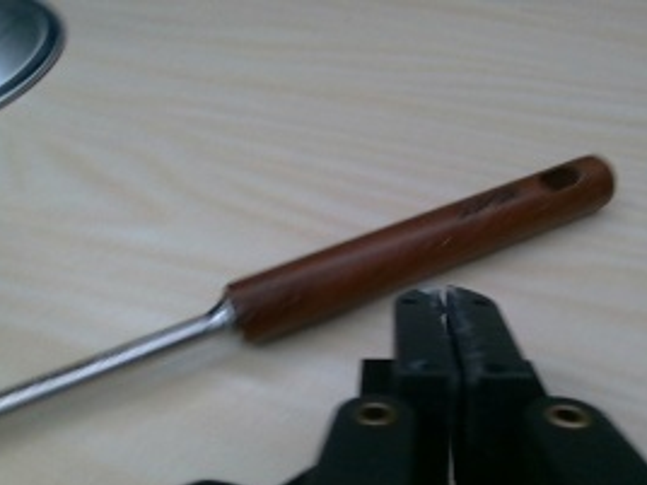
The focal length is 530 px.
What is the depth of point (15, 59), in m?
0.233
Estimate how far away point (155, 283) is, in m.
0.158
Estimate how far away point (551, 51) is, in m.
0.237
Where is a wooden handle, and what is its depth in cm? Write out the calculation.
Pixel: (418, 247)
Edge pixels: (412, 219), (433, 273)
Apparent size = √((433 - 412)² + (273 - 219)²) = 58 px
Real size ≈ 1.7 cm
Depth = focal length × real size / apparent size = 530 × 1.7 / 58 = 15.5 cm
